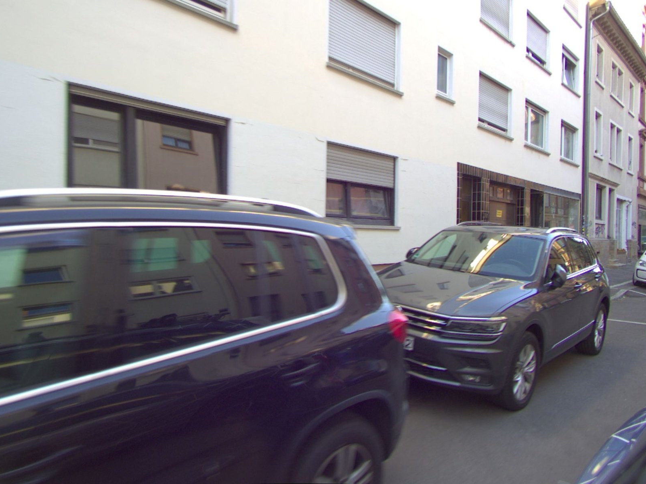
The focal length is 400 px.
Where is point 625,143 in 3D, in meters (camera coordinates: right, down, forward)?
(15.59, -4.89, 21.52)

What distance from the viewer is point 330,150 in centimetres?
723

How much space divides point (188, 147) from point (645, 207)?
27788 mm

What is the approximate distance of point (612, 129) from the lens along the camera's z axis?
1975 centimetres

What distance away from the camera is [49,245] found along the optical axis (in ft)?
4.04

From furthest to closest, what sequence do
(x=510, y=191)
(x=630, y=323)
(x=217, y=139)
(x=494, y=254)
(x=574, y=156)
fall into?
(x=574, y=156), (x=510, y=191), (x=630, y=323), (x=494, y=254), (x=217, y=139)

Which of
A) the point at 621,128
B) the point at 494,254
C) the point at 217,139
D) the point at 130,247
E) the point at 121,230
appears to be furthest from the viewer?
the point at 621,128

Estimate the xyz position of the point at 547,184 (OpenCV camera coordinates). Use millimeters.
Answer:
(7653, -1912, 14135)

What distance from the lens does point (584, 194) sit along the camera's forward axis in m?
17.0

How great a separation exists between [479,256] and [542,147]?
9811 mm

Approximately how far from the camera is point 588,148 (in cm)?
1702

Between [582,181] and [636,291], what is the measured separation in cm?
637

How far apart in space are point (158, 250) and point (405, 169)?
7742mm

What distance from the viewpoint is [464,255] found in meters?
5.91

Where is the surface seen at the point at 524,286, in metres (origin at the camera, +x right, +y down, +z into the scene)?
(1.91, 0.41, 3.93)

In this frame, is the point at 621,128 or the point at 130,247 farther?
the point at 621,128

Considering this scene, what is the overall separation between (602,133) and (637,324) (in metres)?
14.8

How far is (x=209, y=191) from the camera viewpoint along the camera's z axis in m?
1.71

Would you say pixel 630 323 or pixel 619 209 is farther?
pixel 619 209

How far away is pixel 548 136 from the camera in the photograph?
47.2ft

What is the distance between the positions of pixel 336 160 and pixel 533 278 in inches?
161

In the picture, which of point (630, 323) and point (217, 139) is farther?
point (630, 323)

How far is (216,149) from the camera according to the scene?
5.83 m
